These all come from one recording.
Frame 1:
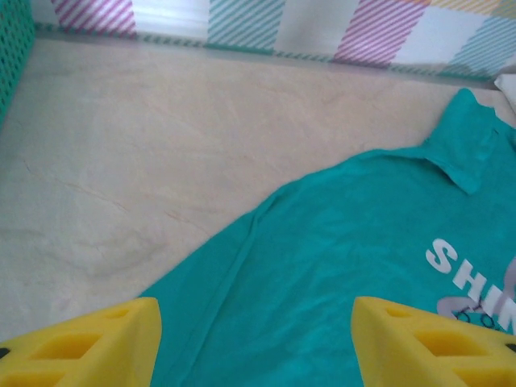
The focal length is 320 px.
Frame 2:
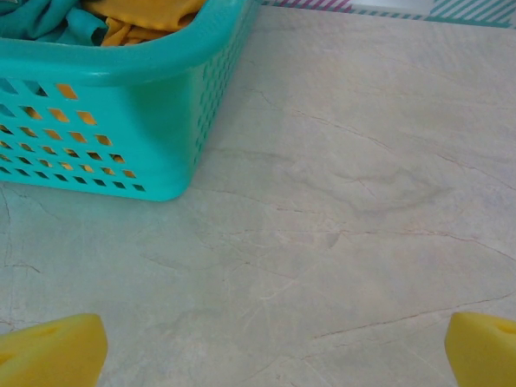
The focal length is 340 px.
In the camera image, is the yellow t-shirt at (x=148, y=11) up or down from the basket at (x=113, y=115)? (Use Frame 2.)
up
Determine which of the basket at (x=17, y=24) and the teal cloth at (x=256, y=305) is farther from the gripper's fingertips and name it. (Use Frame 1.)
basket
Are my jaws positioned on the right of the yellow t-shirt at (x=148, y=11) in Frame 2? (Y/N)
Y.
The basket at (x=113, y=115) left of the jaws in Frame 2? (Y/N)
Y.
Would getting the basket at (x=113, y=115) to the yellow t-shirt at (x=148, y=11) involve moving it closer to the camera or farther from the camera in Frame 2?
farther
